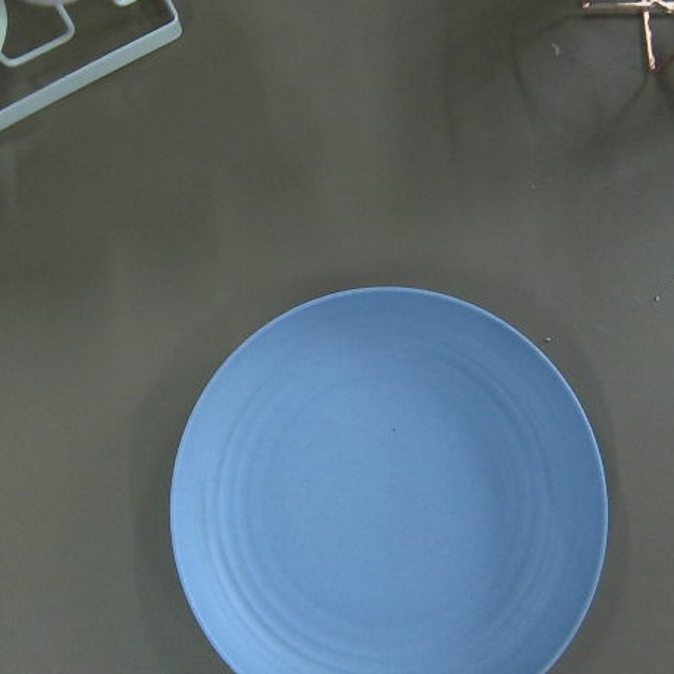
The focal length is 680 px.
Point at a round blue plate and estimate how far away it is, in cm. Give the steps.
Pixel: (389, 491)
Edges: (172, 492), (604, 492)
Apparent size = 604 − 172 = 432 px
True size ≈ 22.7 cm
Depth = focal length × true size / apparent size = 680 × 22.7 / 432 = 35.7 cm
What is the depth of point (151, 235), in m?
0.39
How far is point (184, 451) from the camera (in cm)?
35.7
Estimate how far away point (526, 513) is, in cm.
37.4
